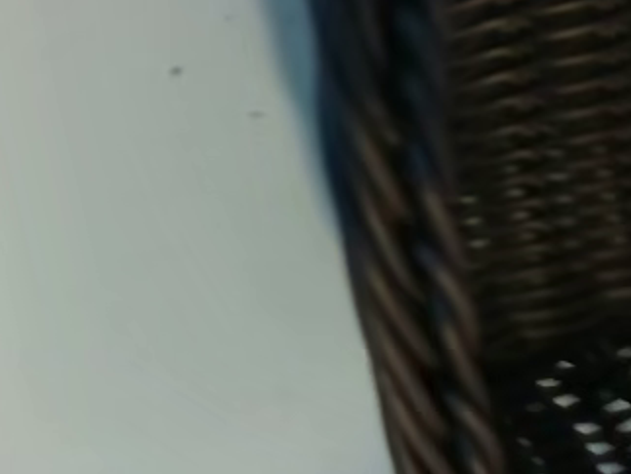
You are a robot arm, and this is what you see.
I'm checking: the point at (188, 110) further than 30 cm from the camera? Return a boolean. False
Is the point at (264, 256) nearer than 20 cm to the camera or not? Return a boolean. False
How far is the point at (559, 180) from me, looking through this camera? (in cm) 27.4
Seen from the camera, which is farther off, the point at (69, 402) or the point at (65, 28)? point at (69, 402)
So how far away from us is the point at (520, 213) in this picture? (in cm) 27.4
